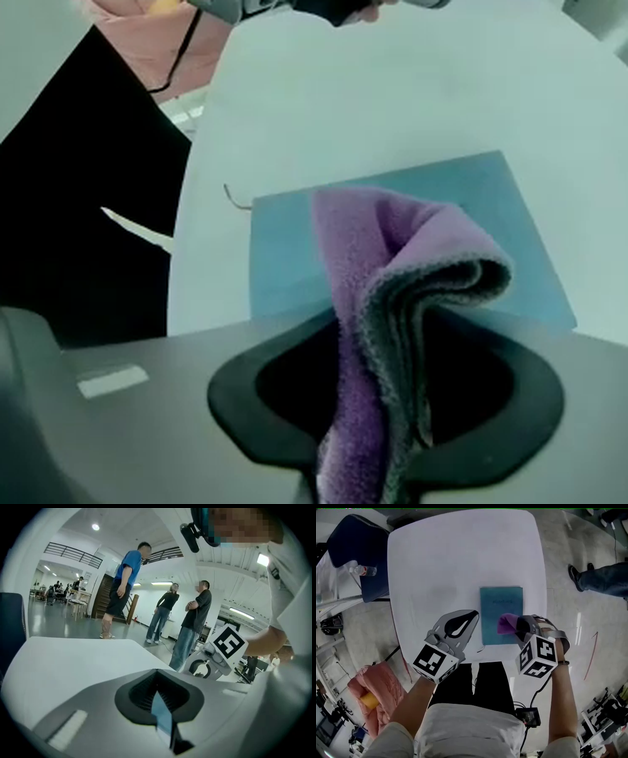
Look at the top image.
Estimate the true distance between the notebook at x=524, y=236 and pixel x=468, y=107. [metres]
0.147 m
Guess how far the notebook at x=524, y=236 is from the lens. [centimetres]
15.6 cm
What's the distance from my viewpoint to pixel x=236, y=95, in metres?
0.290 m
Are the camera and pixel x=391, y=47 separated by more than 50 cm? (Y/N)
N
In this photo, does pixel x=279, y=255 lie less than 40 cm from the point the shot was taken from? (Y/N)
Y
